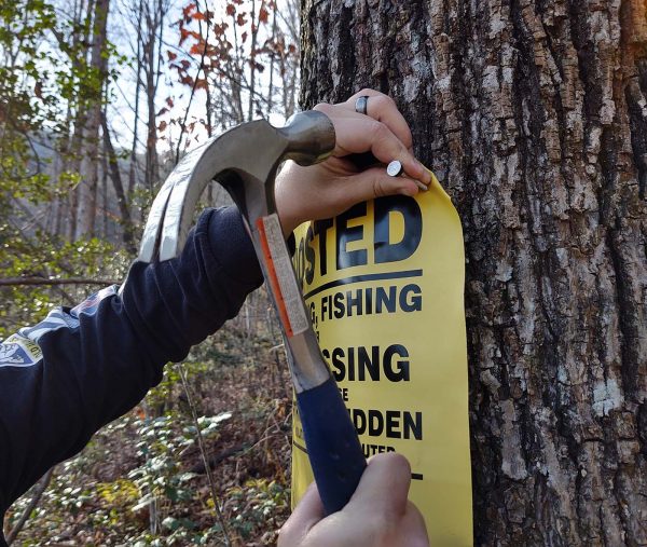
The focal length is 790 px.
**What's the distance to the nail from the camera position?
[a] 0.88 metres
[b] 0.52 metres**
[b] 0.52 metres

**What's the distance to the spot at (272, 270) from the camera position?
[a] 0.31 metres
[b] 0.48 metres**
[b] 0.48 metres

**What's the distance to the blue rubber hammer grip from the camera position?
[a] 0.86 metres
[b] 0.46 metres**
[b] 0.46 metres

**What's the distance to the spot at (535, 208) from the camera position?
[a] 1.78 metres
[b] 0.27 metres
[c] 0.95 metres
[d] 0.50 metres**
[d] 0.50 metres

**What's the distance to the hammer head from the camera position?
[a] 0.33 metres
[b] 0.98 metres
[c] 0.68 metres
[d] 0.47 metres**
[d] 0.47 metres

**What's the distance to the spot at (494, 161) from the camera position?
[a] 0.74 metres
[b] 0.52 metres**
[b] 0.52 metres

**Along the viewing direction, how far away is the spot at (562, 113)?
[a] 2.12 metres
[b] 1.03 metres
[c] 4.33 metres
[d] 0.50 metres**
[d] 0.50 metres

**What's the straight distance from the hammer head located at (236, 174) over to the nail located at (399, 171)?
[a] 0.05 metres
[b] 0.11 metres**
[b] 0.11 metres

